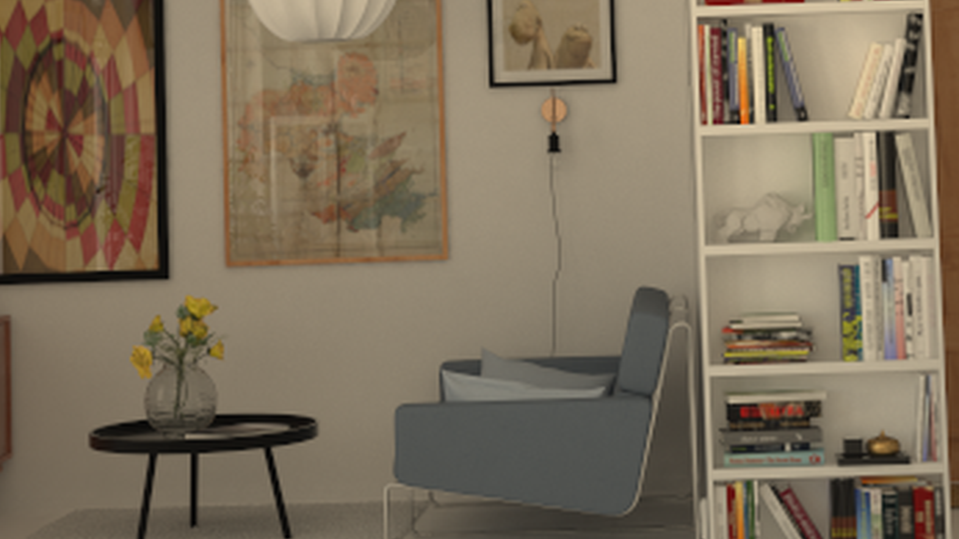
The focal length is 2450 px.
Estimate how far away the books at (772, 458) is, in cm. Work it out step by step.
Opposite edges: (719, 460), (824, 459)
True size ≈ 31.7 cm
Size in the image = √((824 − 719)² + (460 − 459)²) = 105 px
Distance from the camera = focal length × true size / size in the image = 2450 × 31.7 / 105 = 739.7 cm
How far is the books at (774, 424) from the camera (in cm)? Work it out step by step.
Opposite edges: (724, 425), (808, 425)
True size ≈ 25.1 cm
Size in the image = 808 − 724 = 84 px
Distance from the camera = focal length × true size / size in the image = 2450 × 25.1 / 84 = 732.1 cm
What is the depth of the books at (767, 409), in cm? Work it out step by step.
Opposite edges: (725, 413), (821, 408)
True size ≈ 29.1 cm
Size in the image = √((821 − 725)² + (413 − 408)²) = 96 px
Distance from the camera = focal length × true size / size in the image = 2450 × 29.1 / 96 = 742.7 cm
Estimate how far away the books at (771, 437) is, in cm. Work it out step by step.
Opposite edges: (720, 443), (822, 434)
True size ≈ 30.8 cm
Size in the image = √((822 − 720)² + (443 − 434)²) = 102 px
Distance from the camera = focal length × true size / size in the image = 2450 × 30.8 / 102 = 739.8 cm
